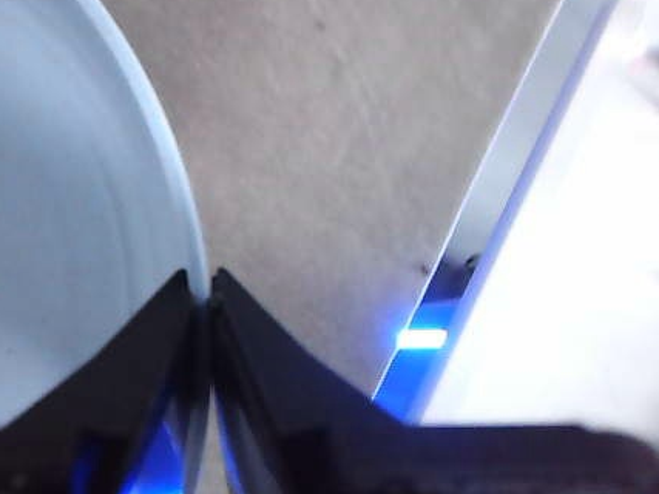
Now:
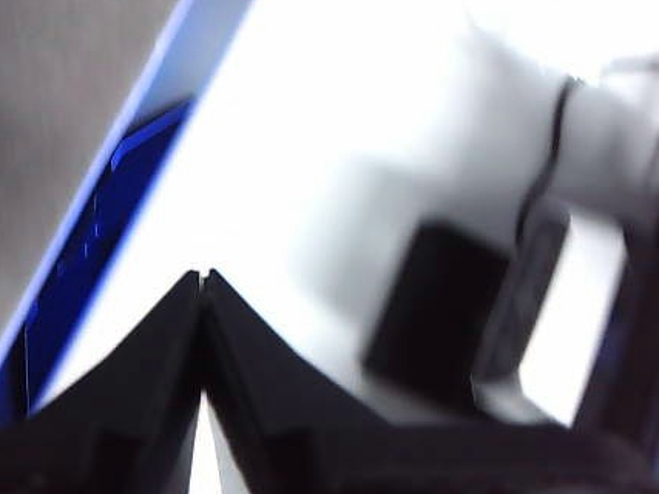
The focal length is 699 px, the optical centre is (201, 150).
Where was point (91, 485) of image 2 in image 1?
on the gripper
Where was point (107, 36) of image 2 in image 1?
[368, 311]
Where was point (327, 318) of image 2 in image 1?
out of view
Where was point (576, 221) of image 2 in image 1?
out of view
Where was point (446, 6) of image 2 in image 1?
[657, 277]
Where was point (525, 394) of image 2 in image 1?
out of view
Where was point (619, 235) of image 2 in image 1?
out of view
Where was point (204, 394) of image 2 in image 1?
on the gripper
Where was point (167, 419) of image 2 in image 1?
on the gripper
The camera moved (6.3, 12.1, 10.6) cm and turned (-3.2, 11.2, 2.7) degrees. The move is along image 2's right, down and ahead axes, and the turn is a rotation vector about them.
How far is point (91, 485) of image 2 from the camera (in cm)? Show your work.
In image 1: it moves with the camera, so can't triangulate
Depth by eye ≈ 5.4 cm
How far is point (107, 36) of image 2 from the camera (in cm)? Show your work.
In image 1: (368, 311)
Lens distortion: small
Corrected for the turn = (368, 311) rotated by (3.2, -11.2, -2.7) degrees = (233, 262)
Disparity in y = 262 - 36 = 226 px
Pixels from centre = 262 - 150 = 112 px
Depth = (focal length * move down - pixels from centre * move ahead) / disparity = (699 * 12.1 - 112 * 10.6) / 226 = (8457.9 - 1187.2) / 226 = 7270.7 / 226 = 32.2 cm
